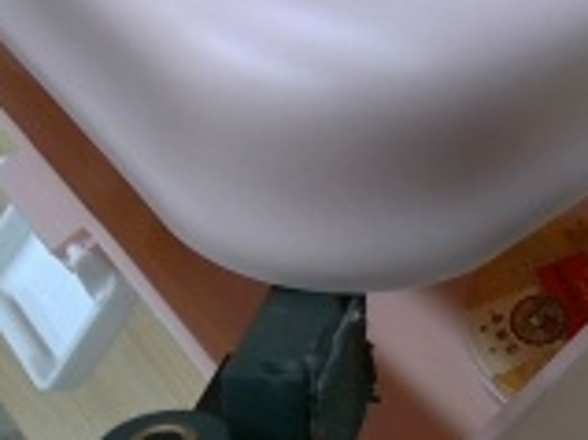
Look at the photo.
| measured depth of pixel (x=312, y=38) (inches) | 3.2 |
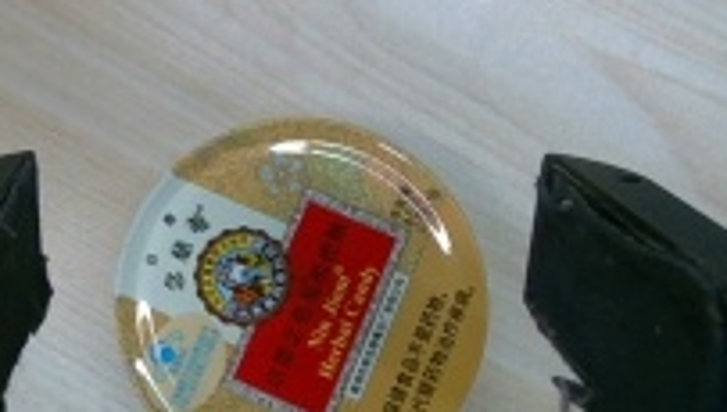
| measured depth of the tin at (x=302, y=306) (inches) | 5.8 |
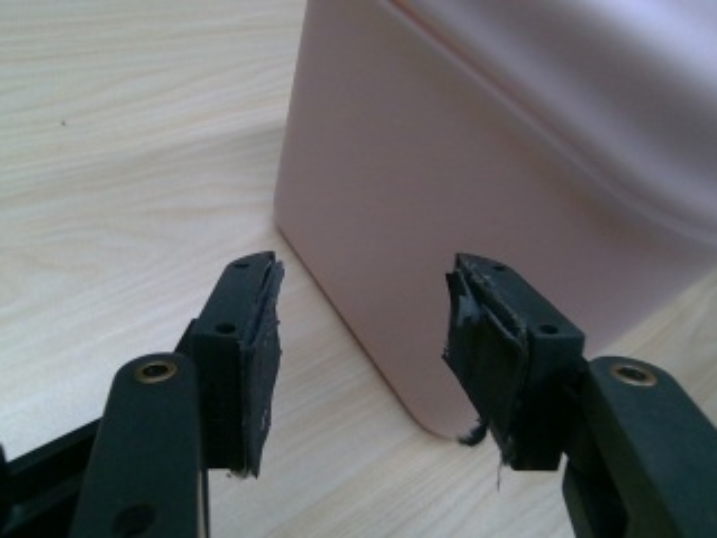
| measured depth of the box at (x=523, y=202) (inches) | 5.0 |
